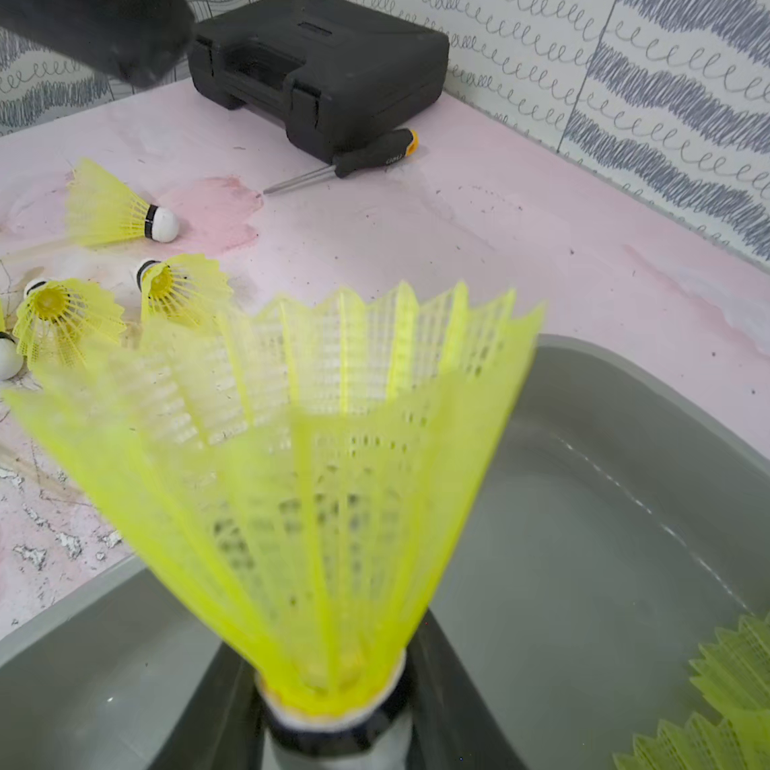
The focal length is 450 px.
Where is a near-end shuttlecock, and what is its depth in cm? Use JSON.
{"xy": [183, 285], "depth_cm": 33.1}
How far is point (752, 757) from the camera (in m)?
0.170
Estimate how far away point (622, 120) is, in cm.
42.8
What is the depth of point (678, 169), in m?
0.409
